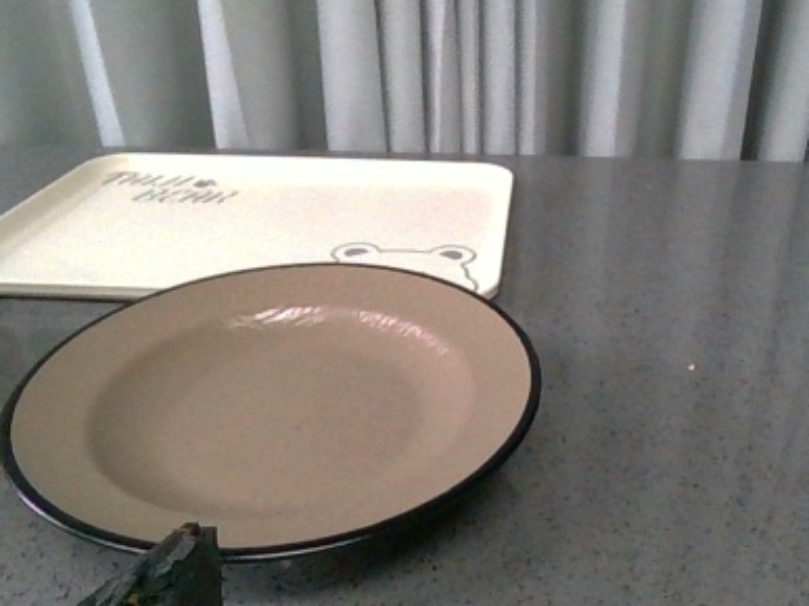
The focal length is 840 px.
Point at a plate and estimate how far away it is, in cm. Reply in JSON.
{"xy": [297, 410], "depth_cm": 38.3}
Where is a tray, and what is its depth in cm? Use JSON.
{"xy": [130, 226], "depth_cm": 62.8}
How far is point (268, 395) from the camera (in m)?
0.391
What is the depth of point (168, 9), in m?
0.766
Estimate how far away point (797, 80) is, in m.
0.752
